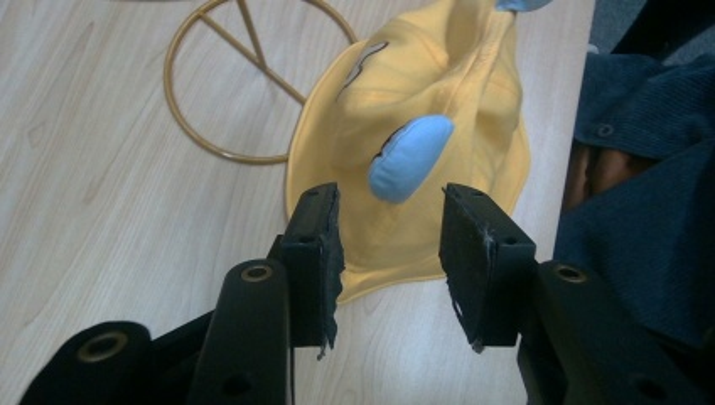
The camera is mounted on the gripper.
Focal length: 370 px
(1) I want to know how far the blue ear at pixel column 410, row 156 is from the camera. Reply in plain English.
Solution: It's 14.3 centimeters away.
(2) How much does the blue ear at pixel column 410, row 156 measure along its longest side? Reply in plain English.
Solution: It measures roughly 4.2 centimeters.
